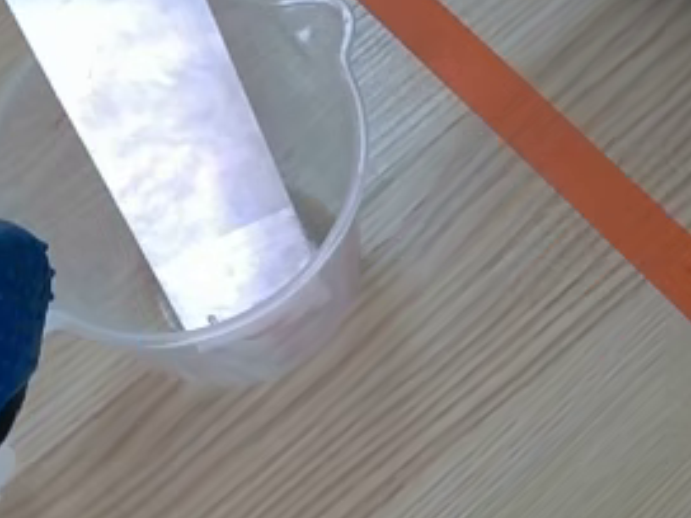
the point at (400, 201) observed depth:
31.4 centimeters
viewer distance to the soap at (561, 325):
not in the image
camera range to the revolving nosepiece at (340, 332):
not in frame
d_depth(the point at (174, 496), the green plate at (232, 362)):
green plate not found
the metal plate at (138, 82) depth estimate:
25.0 centimeters
